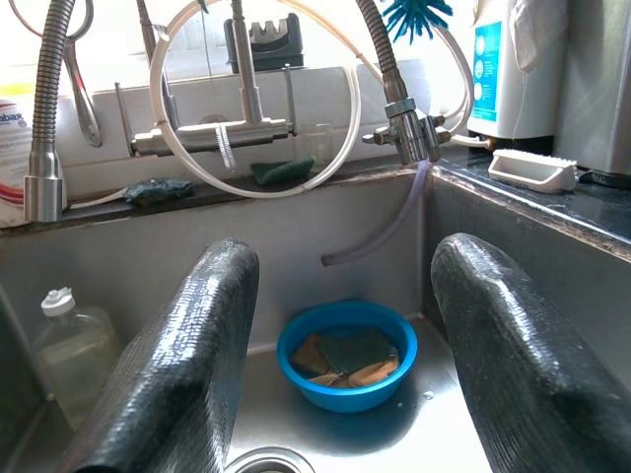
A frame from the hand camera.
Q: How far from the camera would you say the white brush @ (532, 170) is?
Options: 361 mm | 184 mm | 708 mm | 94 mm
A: 361 mm
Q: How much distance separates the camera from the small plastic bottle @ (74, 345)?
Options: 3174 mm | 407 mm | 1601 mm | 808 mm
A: 407 mm
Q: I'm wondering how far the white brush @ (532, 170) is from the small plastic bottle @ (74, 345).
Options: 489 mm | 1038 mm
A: 489 mm
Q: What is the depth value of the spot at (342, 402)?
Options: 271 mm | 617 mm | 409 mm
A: 409 mm
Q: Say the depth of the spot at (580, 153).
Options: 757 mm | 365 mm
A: 365 mm
